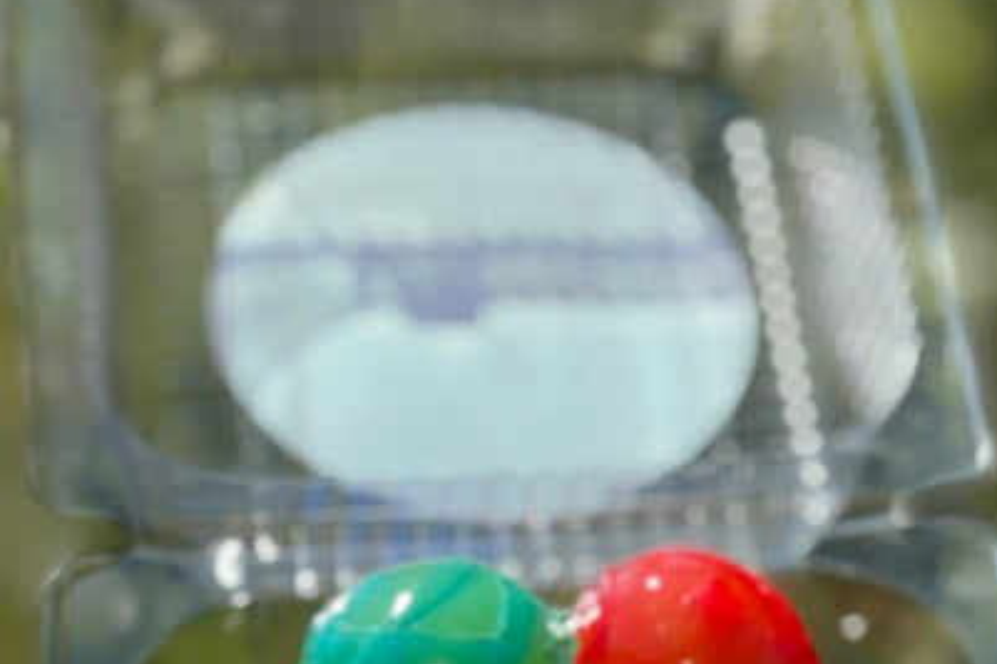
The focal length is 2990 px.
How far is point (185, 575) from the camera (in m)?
0.434
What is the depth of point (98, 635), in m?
0.415
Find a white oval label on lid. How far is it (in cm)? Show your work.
Location: (481, 304)
Opposite edges: (207, 284), (754, 329)
Apparent span = sqrt((754 - 207)^2 + (329 - 284)^2) = 549 px
Actual span ≈ 9.0 cm
Distance = focal length * actual span / apparent span = 2990 * 9.0 / 549 = 49.0 cm
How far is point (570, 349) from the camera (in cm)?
48.5
